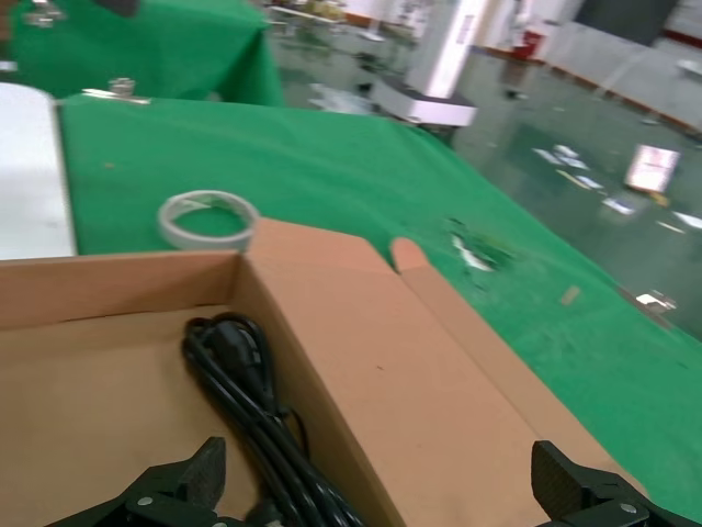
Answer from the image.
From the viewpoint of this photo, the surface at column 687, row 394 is 415 mm away.
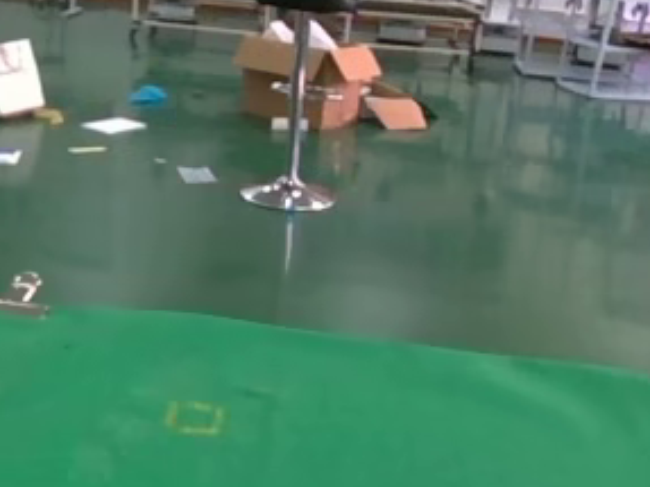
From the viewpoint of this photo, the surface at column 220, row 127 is 4292 mm away.
